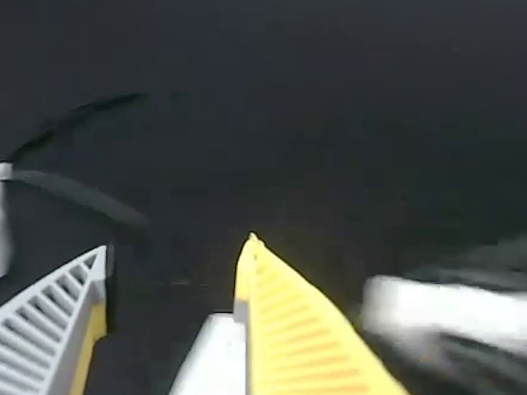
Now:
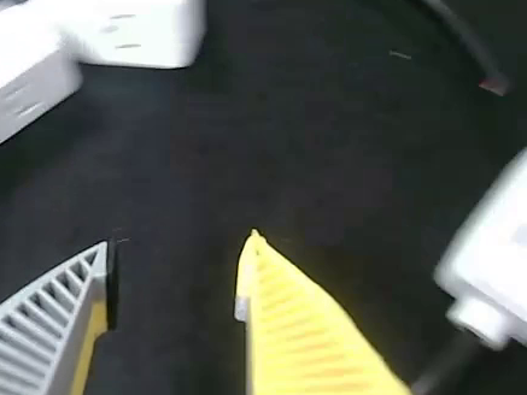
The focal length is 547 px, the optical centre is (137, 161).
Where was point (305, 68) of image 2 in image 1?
hidden
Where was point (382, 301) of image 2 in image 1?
out of view
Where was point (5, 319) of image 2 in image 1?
on the gripper
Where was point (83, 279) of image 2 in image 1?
on the gripper
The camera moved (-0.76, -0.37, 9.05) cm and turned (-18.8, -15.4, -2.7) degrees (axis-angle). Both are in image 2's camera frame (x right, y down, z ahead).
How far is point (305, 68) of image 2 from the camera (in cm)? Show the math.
Same point in image 1: hidden, so can't triangulate
Depth by eye ≈ 19.2 cm
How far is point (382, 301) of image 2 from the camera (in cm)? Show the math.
Same point in image 1: out of view, so can't triangulate
Depth by eye ≈ 16.0 cm
